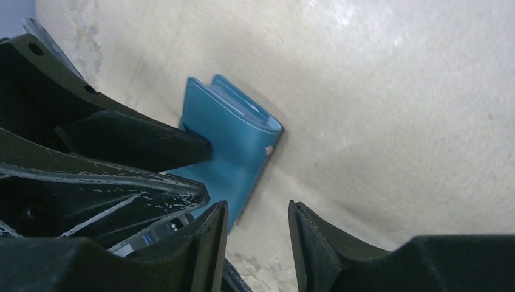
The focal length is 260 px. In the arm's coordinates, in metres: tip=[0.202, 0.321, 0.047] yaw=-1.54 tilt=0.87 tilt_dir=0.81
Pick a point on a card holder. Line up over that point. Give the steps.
Card holder: at (224, 117)
Where the gripper would land: (296, 195)
Gap right in the image ≈ -0.040 m
Gap up in the image ≈ 0.052 m
Image right, in the arm's axes = (cos(yaw), sin(yaw)) = (cos(-1.54), sin(-1.54)) = (0.031, -1.000)
Image up, in the arm's axes = (-sin(yaw), cos(yaw)) = (1.000, 0.031)
Move = gap right × image right + gap up × image up = -0.040 × (0.031, -1.000) + 0.052 × (1.000, 0.031) = (0.051, 0.042) m
Goal = tip + move = (0.202, 0.321) + (0.051, 0.042) = (0.253, 0.363) m
Distance to move = √(0.051² + 0.042²) = 0.066 m
Lined up already (within 0.02 m)? 0.066 ≥ 0.02, so no
